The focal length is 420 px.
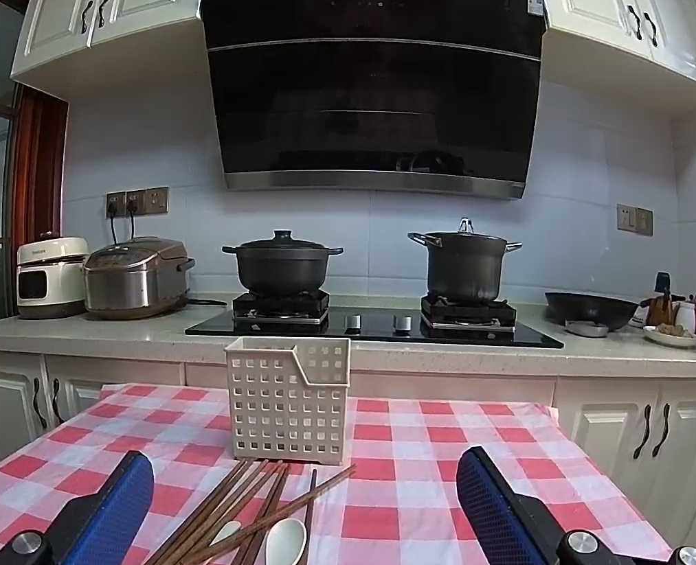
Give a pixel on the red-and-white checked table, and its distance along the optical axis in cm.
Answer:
(413,528), 36.3 cm

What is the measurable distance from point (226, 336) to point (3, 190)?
1.218 m

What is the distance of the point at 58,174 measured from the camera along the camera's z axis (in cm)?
133.7

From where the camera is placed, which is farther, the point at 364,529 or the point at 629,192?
the point at 629,192

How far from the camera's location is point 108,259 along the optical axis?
0.988 m

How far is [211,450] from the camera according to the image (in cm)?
51.6

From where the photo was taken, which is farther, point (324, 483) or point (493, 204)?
point (493, 204)

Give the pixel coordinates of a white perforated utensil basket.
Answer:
(288, 399)

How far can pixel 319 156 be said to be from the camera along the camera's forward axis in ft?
3.933

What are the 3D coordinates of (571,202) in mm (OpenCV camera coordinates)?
(773, -296, 1308)

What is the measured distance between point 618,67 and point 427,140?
2.370 ft

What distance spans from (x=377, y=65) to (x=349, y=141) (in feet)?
0.788

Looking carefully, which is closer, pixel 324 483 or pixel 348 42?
pixel 324 483

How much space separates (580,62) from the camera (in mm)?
1075

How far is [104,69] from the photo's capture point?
1.142 metres

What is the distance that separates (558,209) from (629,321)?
0.437 meters

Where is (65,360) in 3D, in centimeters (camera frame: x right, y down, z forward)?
(-63.6, 15.9, 79.4)

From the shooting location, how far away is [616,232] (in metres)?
1.303

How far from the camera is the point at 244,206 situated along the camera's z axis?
135.1 centimetres
